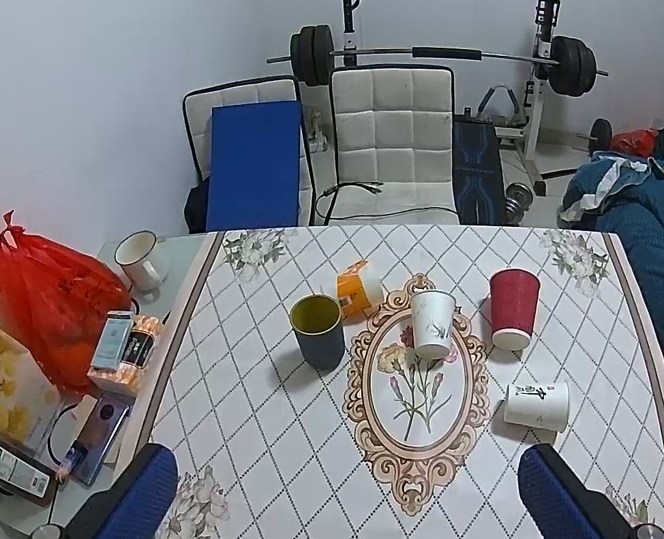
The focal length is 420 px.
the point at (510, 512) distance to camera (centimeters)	44.0
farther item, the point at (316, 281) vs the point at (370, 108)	point at (370, 108)
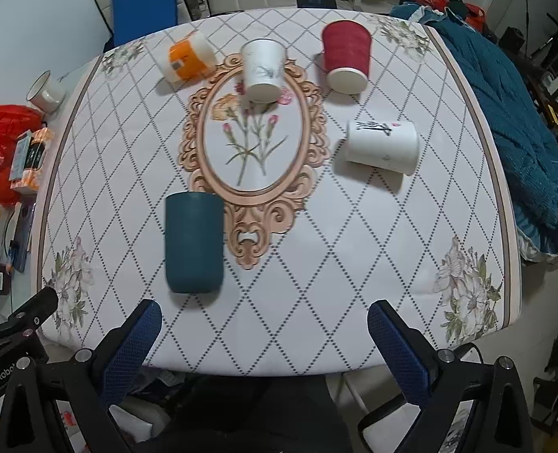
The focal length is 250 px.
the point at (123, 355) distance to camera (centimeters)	7.0
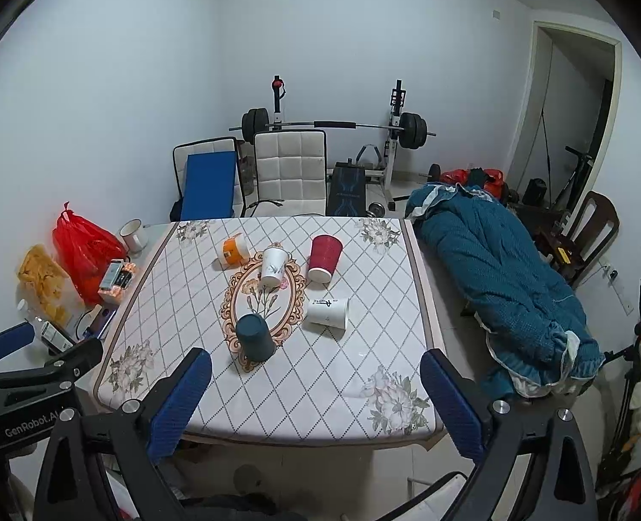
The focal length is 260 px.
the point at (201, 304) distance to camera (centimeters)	64.0
